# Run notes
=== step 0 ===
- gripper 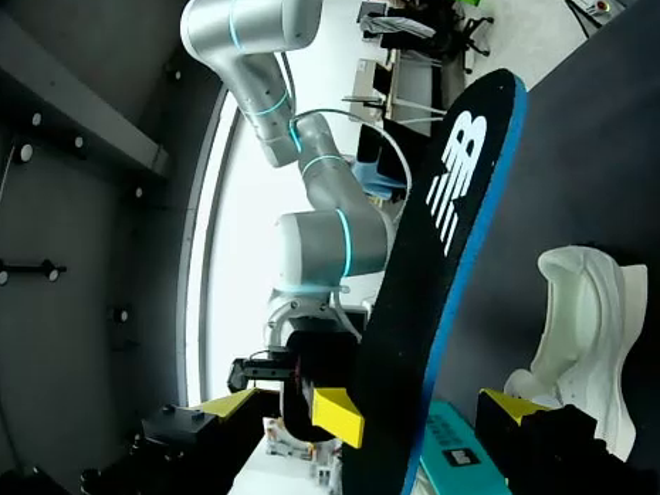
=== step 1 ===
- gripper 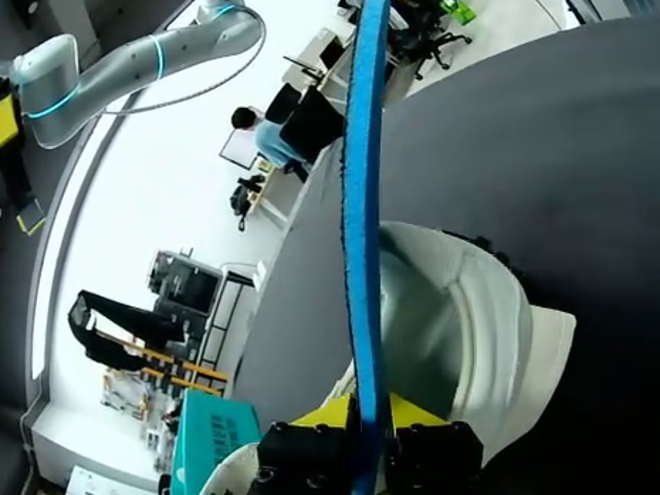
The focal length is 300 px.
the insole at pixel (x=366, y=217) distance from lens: 0.075 m
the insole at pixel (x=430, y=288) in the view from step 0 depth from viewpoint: 0.099 m
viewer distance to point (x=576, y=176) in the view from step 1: 0.155 m
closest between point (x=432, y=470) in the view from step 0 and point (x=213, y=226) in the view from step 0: point (x=432, y=470) in the view from step 0
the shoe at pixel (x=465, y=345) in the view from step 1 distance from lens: 0.102 m
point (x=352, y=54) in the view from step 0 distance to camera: 3.373 m
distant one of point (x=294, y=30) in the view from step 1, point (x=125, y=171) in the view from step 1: point (x=294, y=30) in the view from step 1
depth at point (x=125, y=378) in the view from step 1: 2.469 m
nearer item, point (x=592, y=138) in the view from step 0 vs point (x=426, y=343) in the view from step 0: point (x=426, y=343) in the view from step 0
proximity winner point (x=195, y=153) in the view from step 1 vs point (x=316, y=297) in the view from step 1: point (x=316, y=297) in the view from step 1
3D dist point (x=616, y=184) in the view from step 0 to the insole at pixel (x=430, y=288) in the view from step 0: 0.325 m
